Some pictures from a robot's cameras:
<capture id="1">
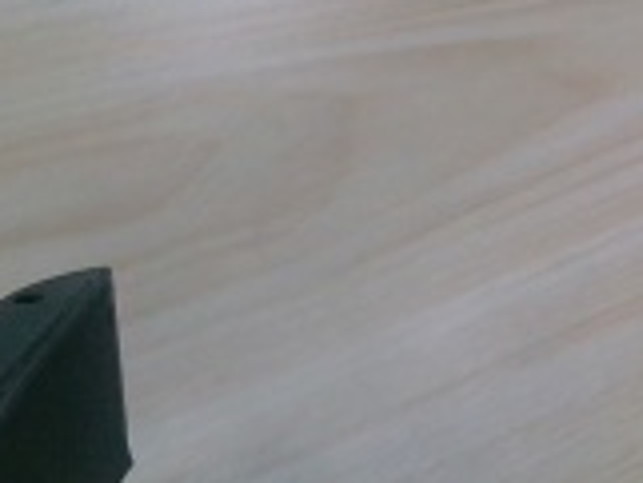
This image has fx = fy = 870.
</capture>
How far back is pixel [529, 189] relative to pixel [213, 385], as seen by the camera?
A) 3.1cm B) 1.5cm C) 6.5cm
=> A
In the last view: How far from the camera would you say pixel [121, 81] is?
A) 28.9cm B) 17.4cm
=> B
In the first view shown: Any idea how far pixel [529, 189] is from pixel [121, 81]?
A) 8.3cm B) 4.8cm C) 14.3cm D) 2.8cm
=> A
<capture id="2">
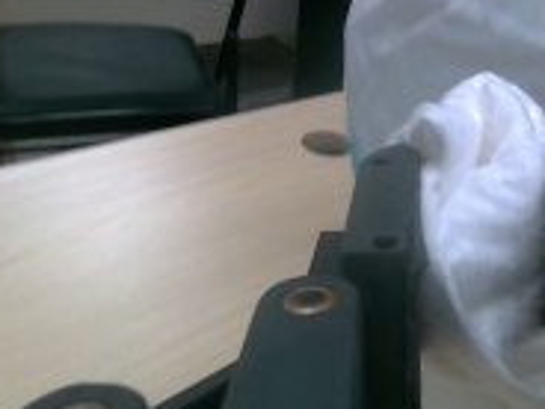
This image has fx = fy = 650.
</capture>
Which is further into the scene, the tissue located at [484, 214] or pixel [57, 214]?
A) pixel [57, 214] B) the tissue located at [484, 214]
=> A
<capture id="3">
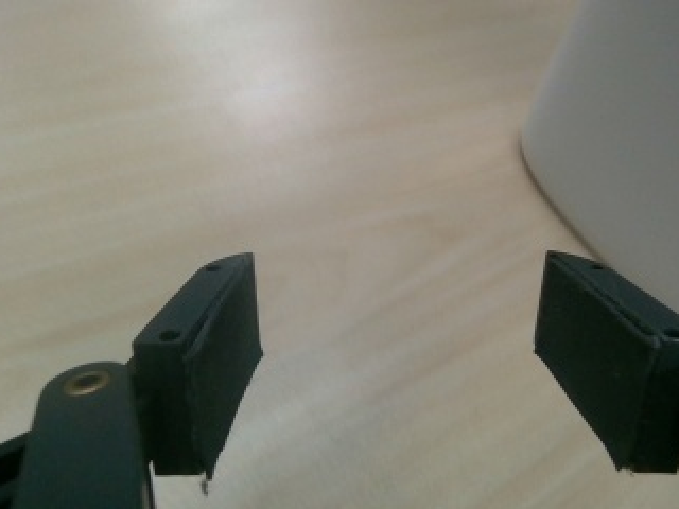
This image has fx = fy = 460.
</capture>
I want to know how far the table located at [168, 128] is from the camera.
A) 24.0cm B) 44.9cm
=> A
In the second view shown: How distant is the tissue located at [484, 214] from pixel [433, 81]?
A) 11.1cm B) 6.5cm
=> A
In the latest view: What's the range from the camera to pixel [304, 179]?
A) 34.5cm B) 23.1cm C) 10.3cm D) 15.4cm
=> B
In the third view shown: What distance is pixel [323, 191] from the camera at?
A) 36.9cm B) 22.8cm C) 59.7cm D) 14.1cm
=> B
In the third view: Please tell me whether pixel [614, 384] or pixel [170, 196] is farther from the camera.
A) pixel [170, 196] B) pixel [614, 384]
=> A
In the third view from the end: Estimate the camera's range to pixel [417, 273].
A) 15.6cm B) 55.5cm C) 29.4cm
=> A
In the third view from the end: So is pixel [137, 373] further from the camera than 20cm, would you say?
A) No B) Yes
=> A
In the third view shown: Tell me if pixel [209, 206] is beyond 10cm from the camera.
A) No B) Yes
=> B
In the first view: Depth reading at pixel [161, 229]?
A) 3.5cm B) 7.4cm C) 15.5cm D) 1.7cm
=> C
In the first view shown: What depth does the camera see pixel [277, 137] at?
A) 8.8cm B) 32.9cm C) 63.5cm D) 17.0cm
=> D
